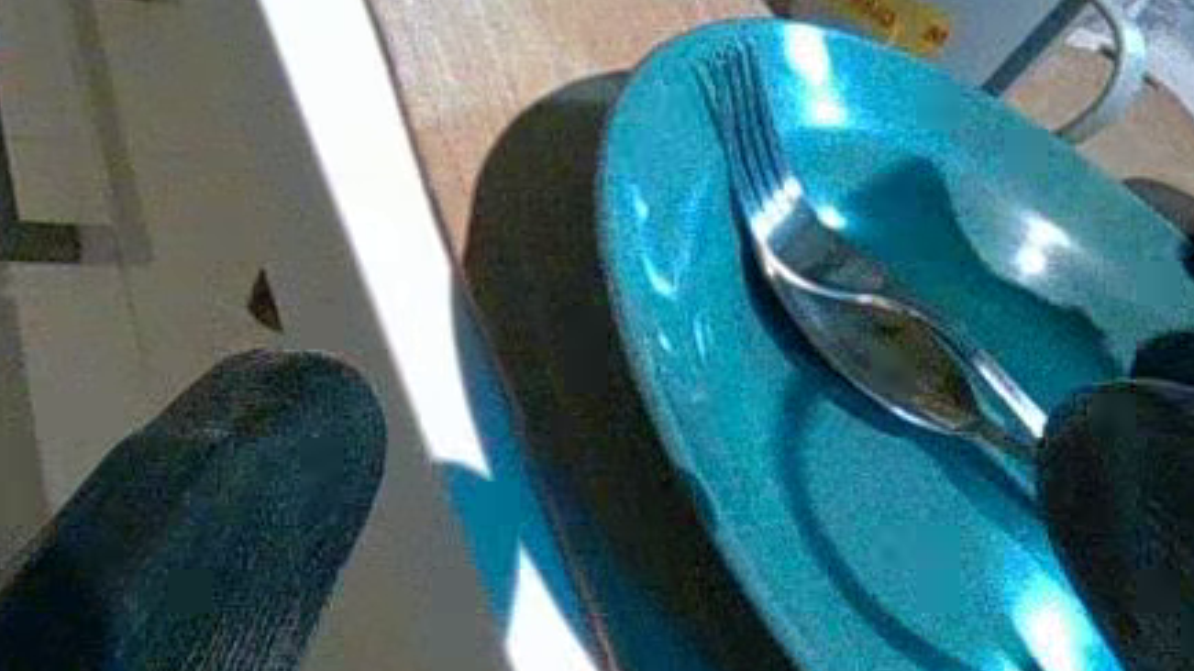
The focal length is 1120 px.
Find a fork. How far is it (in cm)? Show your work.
Pixel: (878, 339)
Endpoints: (712, 113), (977, 440)
Apparent size = sqrt((977 - 712)**2 + (440 - 113)**2) = 421 px
Real size ~ 9.1 cm
Distance from the camera = focal length * real size / apparent size = 1120 * 9.1 / 421 = 24.2 cm
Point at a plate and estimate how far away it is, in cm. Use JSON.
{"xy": [887, 545], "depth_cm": 21.3}
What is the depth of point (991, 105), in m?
0.299
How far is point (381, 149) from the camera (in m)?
0.223
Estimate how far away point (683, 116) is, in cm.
23.0
